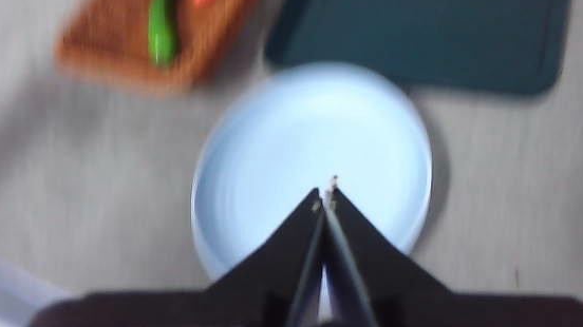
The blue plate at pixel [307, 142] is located 0.298 m from the end effector's fingertips.
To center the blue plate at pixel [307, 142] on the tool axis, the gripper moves 0.016 m to the left and 0.109 m down.
